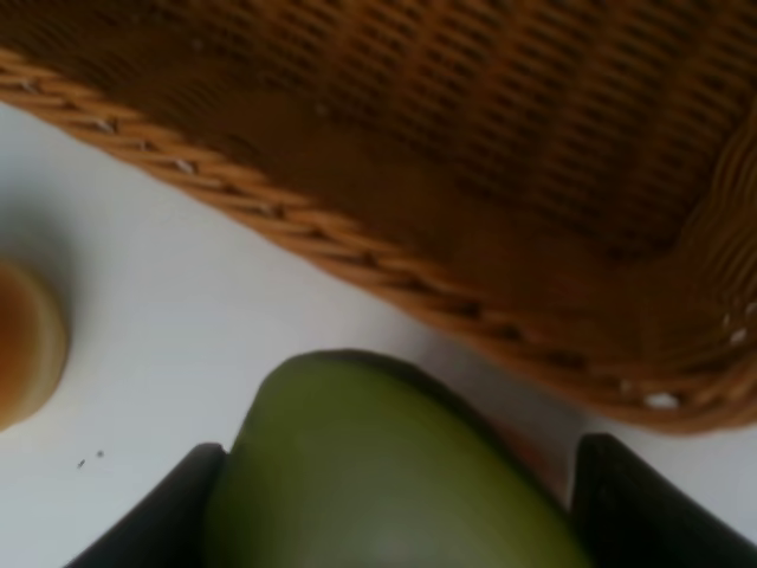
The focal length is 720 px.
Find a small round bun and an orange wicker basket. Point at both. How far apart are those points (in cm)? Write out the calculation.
Small round bun: pixel (32, 331), depth ~ 24.7 cm
Orange wicker basket: pixel (524, 170), depth ~ 23.1 cm
Gap across the image ~ 17.2 cm
Depth gap = 24.7 - 23.1 = 1.6 cm
Total distance = sqrt(gap across the image**2 + depth gap**2) = sqrt(17.2**2 + 1.6**2) = 17.3 cm
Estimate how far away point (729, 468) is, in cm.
23.1
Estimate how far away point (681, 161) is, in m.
0.22
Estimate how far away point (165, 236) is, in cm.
27.3
